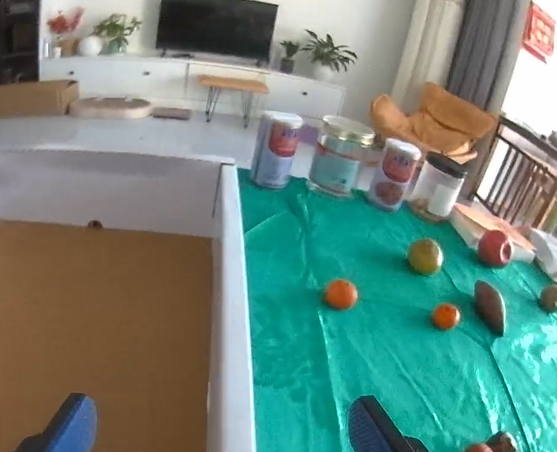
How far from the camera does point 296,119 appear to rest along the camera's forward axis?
1.824 feet

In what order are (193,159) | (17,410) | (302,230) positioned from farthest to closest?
(302,230) → (193,159) → (17,410)

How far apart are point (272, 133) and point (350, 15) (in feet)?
8.91

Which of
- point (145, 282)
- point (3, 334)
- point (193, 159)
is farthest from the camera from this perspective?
point (193, 159)

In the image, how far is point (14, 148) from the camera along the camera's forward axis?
33.7 centimetres

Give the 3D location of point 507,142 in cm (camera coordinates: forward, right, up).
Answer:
(223.6, 161.6, 65.7)

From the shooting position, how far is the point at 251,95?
8.860 feet

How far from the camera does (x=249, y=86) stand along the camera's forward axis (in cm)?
253.3

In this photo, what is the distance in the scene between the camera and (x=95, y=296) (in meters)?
0.31

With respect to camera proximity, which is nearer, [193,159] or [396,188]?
[193,159]

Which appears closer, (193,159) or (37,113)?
(193,159)

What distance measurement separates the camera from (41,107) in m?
2.21

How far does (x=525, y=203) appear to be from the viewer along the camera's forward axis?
2.08m

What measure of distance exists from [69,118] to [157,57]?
803 millimetres

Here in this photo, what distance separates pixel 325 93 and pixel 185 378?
2.85m

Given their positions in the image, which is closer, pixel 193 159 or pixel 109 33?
pixel 193 159

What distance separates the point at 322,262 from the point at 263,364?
7.26 inches

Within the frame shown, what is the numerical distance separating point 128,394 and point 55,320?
102mm

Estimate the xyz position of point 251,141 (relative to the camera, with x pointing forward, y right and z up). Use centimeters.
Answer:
(237.9, -16.1, 55.2)

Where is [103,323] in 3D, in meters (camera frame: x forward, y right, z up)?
(0.289, -0.151, -0.081)

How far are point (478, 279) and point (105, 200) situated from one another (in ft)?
1.80

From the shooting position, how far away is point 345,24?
2.69m

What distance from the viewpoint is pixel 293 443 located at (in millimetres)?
244
